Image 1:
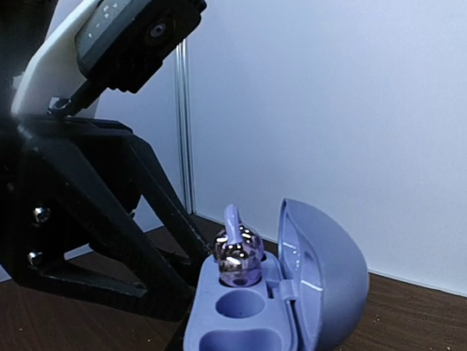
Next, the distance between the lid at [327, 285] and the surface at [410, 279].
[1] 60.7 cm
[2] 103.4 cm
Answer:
1
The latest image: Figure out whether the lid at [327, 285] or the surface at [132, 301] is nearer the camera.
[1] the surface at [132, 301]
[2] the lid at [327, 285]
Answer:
2
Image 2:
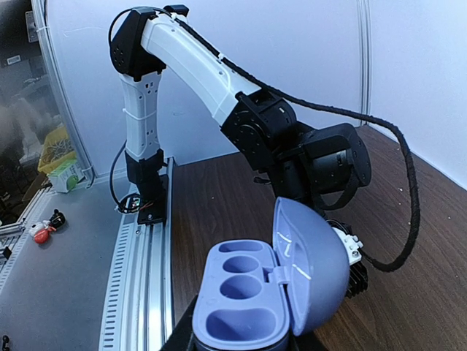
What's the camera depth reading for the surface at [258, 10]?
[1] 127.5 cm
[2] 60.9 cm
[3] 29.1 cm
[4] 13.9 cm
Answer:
2
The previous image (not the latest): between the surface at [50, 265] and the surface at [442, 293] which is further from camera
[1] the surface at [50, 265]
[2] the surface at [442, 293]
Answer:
2
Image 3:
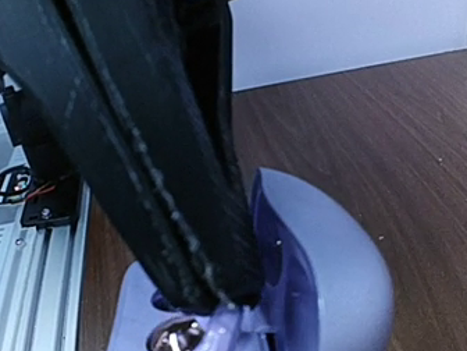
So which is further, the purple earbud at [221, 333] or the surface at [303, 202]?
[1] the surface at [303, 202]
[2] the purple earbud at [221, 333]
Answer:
1
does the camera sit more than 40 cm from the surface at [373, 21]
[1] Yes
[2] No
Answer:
1
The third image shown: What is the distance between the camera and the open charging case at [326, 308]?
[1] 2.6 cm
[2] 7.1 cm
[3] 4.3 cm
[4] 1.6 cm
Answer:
2
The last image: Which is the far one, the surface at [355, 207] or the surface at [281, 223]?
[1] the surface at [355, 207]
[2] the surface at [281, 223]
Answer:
1
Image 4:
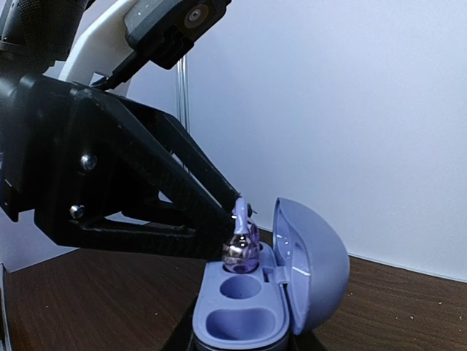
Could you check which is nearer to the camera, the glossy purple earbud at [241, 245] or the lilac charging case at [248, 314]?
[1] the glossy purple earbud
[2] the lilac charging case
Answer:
2
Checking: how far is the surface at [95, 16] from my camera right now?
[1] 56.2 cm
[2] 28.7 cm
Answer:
1
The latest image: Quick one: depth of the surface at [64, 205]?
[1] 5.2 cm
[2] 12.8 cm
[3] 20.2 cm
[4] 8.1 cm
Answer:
4
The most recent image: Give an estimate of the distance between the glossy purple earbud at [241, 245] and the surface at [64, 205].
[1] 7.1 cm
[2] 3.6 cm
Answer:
1
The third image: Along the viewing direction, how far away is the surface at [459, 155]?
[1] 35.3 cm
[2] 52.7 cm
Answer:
2
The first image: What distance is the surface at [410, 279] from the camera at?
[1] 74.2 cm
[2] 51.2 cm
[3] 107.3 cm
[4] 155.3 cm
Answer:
2
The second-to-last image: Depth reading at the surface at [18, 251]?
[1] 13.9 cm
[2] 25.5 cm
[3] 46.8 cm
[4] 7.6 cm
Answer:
3
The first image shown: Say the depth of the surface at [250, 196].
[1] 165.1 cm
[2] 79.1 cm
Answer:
2
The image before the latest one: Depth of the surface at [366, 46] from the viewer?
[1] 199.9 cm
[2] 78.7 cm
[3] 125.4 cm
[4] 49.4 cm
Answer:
2
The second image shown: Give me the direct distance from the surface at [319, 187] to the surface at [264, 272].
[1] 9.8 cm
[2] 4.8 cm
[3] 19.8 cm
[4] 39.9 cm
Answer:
3
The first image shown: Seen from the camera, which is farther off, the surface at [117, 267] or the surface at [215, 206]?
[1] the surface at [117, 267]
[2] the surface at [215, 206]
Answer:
2
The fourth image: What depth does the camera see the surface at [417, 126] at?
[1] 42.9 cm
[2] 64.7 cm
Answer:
1
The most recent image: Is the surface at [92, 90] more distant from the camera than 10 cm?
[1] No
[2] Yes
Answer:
1
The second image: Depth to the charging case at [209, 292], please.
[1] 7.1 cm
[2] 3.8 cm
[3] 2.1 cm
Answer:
1
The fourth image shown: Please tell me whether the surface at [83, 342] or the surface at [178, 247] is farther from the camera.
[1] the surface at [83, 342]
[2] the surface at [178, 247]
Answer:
1
